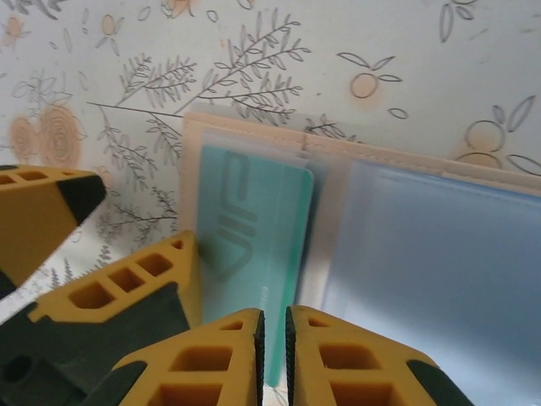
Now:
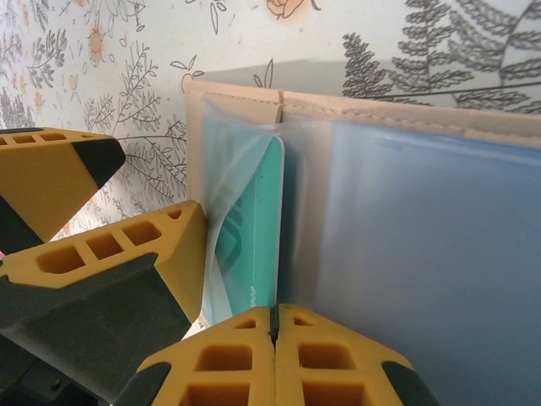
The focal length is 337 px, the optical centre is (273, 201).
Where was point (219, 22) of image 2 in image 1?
[453, 30]
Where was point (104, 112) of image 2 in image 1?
[171, 78]
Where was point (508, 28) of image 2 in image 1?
out of view
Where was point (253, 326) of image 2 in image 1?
on the gripper
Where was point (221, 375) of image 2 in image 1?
on the gripper
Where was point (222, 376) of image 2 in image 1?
on the gripper
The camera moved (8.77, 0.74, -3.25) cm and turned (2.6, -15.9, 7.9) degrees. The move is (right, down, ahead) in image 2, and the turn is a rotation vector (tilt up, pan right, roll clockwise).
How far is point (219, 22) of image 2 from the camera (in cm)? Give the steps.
Same point in image 1: (453, 30)
Lens distortion: small
Without the rotation = (453, 30) rotated by (-2.6, 15.9, -7.9) degrees = (558, -18)
Disparity in x = 558 - 219 = 339 px
Pixels from centre = 558 - 273 = 285 px
Depth = (focal length * move right - pixels from centre * move ahead) / disparity = (337 * 8.77 - 285 * (-3.25)) / 339 = (2955.49 - (-926.25)) / 339 = 3881.74 / 339 = 11.5 cm
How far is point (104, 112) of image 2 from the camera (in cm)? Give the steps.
Same point in image 1: (171, 78)
Lens distortion: small
Without the rotation = (171, 78) rotated by (-2.6, 15.9, -7.9) degrees = (254, 108)
Disparity in x = 254 - 104 = 150 px
Pixels from centre = 254 - 273 = -19 px
Depth = (focal length * move right - pixels from centre * move ahead) / disparity = (337 * 8.77 - (-19) * (-3.25)) / 150 = (2955.49 - 61.75) / 150 = 2893.74 / 150 = 19.3 cm
